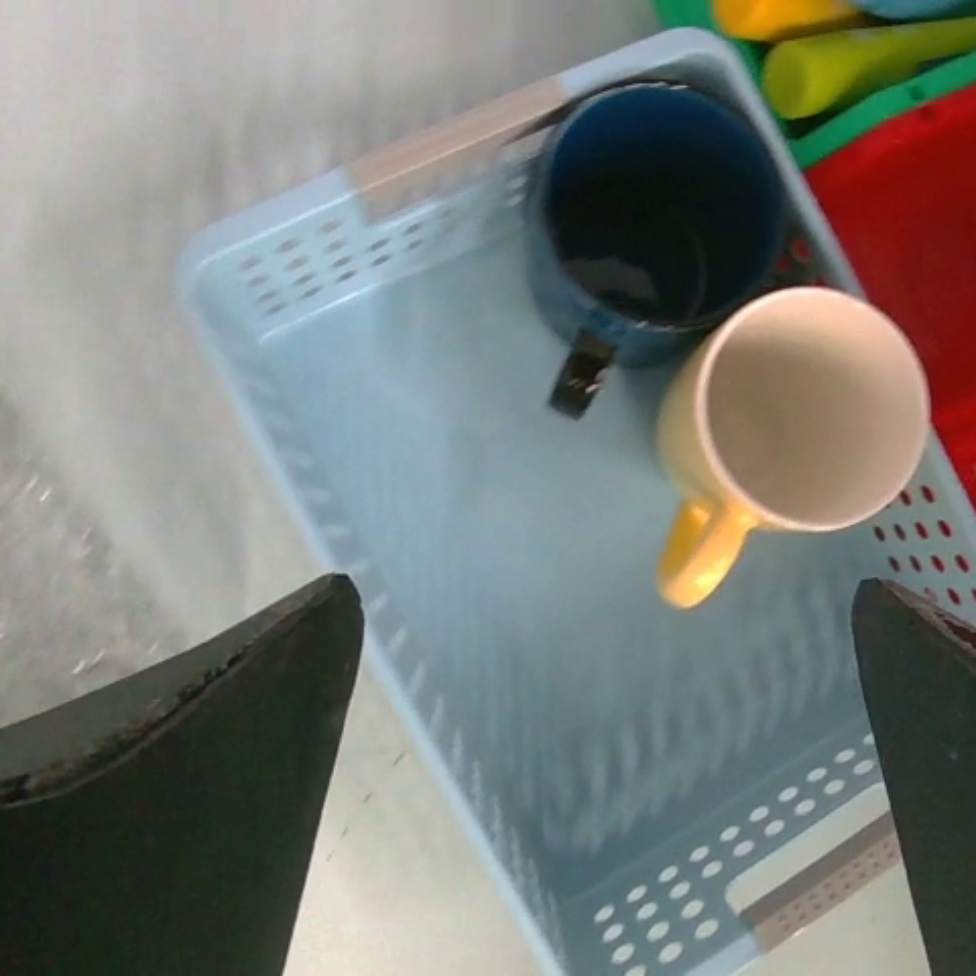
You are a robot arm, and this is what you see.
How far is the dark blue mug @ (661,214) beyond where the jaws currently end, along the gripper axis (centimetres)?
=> 24.3 cm.
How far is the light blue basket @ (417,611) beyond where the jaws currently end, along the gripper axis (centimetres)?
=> 11.1 cm.
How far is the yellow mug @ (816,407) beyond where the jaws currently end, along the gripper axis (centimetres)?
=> 16.2 cm.
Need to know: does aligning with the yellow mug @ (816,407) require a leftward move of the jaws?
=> no
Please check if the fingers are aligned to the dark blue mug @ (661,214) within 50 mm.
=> no
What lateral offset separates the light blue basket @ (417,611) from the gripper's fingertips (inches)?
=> Should be 3.1 in to the left.
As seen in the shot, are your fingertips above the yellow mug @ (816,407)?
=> No.
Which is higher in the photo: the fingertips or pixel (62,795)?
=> The fingertips are higher in the photo.
